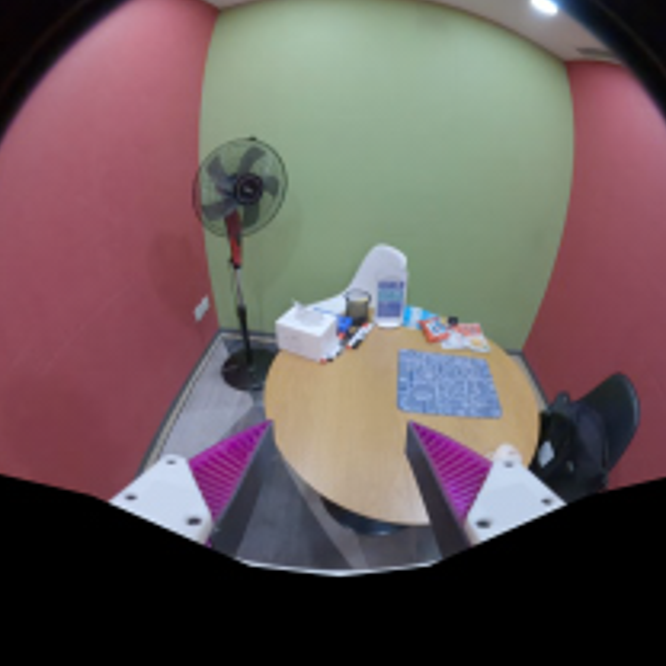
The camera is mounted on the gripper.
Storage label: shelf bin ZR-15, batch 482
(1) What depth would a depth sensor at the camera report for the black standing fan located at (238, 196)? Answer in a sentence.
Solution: From where the picture was taken, the black standing fan located at (238, 196) is about 98.2 centimeters away.
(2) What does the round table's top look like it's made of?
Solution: Wood or wood laminate
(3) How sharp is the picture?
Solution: It is rather soft and low in resolution, so small details and printed text are blurry.
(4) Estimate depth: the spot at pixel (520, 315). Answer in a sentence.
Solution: Seen from the camera, the spot at pixel (520, 315) lies at a depth of 175.7 centimeters.
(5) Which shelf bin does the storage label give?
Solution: The label gives shelf bin ZR-15.
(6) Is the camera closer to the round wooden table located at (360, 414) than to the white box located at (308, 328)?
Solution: Yes.
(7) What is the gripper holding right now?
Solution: Nothing, it's empty
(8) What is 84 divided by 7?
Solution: 12
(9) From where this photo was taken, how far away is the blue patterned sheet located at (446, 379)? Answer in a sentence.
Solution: The z-distance from the camera to the blue patterned sheet located at (446, 379) is 75.0 centimeters.
